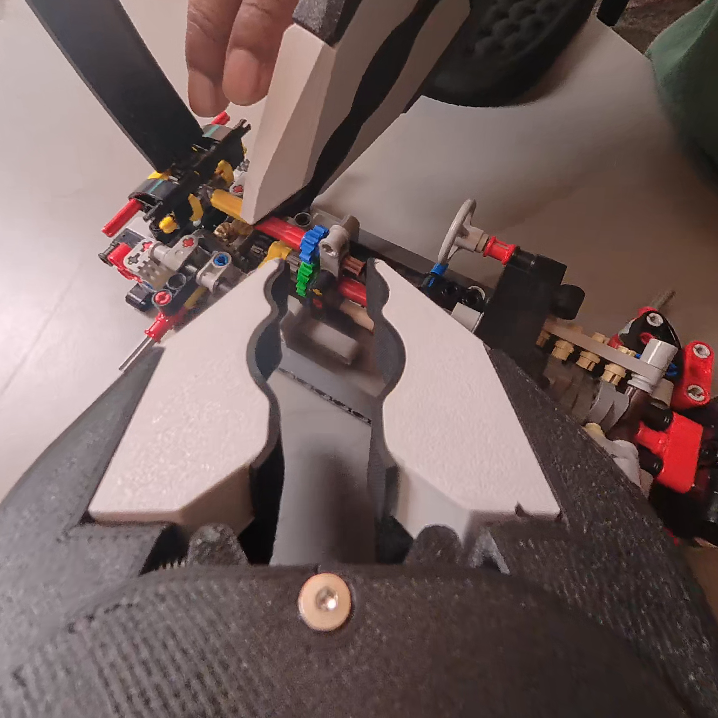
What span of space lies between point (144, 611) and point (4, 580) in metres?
0.021

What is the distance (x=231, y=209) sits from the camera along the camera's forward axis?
0.147 meters

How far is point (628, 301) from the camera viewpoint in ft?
0.628

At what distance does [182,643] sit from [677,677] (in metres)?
0.054

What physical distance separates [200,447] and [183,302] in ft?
0.307

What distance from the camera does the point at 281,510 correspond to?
0.505 feet

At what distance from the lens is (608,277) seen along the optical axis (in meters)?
0.196

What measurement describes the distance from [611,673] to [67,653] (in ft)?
0.186

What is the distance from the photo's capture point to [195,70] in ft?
0.382

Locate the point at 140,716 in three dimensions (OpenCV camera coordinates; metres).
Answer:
(-0.021, 0.034, 0.045)

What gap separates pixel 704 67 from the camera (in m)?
0.217

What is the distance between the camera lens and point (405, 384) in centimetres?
8.8

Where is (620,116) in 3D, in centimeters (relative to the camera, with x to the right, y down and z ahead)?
(14.4, -13.6, 23.6)

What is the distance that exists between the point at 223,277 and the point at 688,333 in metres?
0.186

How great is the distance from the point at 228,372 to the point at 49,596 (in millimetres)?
43

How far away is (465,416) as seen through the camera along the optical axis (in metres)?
0.083

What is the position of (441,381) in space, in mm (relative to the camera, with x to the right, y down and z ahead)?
(16, 3, 89)

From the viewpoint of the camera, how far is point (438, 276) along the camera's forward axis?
0.158 meters
